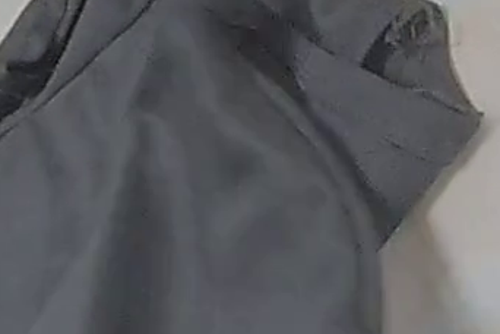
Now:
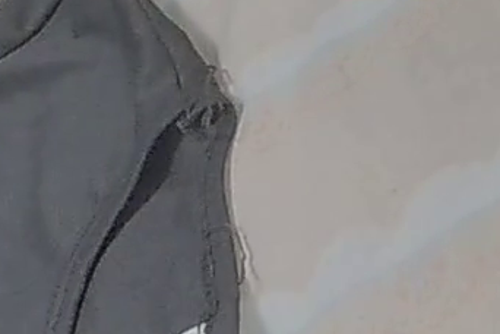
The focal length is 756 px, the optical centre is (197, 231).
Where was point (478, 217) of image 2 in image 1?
out of view
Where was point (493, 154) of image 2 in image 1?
out of view
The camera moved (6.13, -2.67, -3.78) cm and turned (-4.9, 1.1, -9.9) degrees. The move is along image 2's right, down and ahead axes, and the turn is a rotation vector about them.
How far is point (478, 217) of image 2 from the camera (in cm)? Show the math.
Same point in image 1: out of view, so can't triangulate
Estimated depth: about 16.6 cm
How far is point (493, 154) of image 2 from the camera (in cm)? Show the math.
Same point in image 1: out of view, so can't triangulate
Estimated depth: about 17.0 cm
